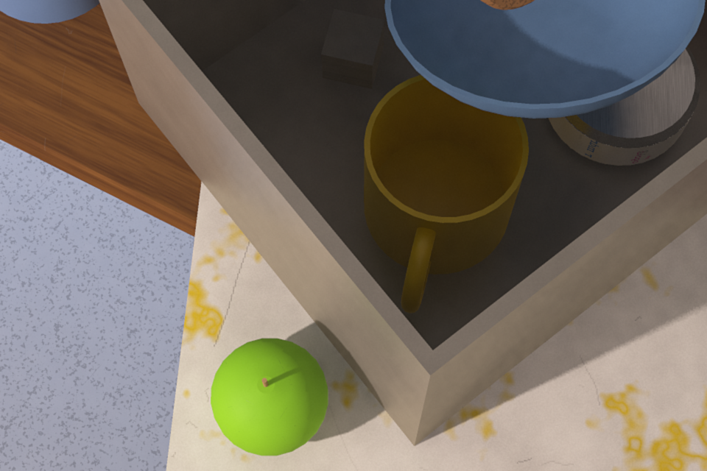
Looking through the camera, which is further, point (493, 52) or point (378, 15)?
point (378, 15)

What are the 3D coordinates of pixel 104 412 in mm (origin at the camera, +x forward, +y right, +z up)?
(1610, -316, -225)

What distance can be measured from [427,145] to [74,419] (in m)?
0.999

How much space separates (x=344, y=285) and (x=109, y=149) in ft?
0.794

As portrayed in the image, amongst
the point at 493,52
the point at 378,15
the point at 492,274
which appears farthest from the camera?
the point at 378,15

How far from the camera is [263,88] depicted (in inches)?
29.65

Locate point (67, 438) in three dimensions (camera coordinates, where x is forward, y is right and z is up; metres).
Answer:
(1.599, -0.361, -0.257)

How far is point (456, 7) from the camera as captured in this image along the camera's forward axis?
68.4cm

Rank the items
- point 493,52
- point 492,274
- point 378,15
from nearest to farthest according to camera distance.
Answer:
point 493,52
point 492,274
point 378,15

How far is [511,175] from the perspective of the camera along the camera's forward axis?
695 mm

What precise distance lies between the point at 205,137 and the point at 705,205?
274mm

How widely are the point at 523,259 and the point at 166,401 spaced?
97.8 cm

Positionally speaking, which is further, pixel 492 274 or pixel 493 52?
pixel 492 274

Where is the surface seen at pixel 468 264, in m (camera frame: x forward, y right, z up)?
(0.708, 0.064, -0.016)

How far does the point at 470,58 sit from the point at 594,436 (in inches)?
8.43

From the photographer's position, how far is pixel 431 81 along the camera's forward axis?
2.025 ft

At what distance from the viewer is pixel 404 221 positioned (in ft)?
2.127

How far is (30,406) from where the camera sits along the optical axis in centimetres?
161.3

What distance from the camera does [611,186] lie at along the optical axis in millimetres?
731

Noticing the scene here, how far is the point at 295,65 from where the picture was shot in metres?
0.758

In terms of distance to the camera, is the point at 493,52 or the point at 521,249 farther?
the point at 521,249

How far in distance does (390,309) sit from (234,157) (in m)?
0.114

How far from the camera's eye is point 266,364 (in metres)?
0.644
